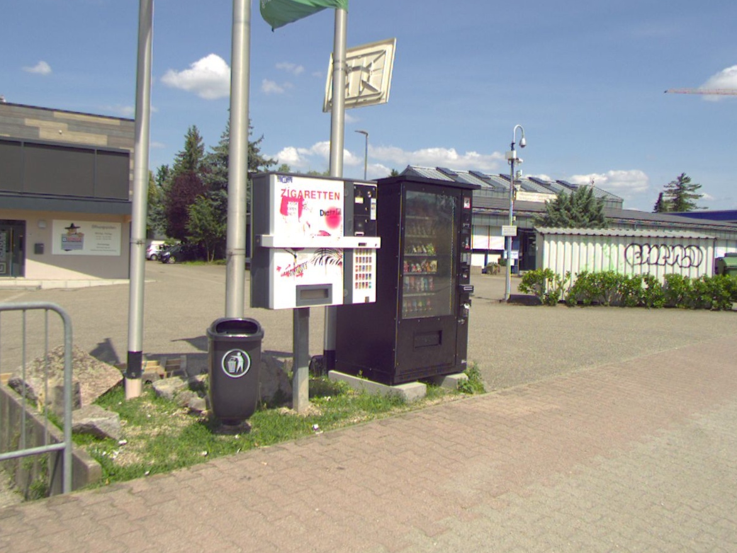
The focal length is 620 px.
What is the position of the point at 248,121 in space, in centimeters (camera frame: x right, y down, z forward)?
(-91, -114, 467)

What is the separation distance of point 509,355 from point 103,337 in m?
6.91

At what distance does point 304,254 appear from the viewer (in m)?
4.96

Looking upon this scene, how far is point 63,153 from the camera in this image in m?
26.8

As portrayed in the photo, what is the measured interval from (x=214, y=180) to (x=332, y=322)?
45.8 meters

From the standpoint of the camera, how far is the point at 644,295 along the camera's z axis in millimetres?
17986

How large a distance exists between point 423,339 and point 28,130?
1019 inches

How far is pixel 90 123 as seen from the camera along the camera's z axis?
89.9 ft

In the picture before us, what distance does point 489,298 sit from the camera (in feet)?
66.5

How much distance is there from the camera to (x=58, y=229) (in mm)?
27000

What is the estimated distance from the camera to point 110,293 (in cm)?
2074

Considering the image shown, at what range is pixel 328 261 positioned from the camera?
5127 millimetres

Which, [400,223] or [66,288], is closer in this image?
[400,223]

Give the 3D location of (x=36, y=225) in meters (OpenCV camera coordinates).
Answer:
(-14.65, -2.18, 26.49)

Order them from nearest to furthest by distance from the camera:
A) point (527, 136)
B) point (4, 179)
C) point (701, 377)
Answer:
point (701, 377), point (527, 136), point (4, 179)

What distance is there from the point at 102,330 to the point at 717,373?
9.99 metres

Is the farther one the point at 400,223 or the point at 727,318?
the point at 727,318

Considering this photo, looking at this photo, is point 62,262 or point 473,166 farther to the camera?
point 473,166

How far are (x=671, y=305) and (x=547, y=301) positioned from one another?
124 inches

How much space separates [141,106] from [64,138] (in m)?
24.0

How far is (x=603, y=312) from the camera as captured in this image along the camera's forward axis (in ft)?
50.1

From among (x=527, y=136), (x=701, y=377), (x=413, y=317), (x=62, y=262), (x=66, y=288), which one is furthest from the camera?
(x=62, y=262)

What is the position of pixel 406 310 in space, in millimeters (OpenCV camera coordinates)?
(360, 309, 6028)
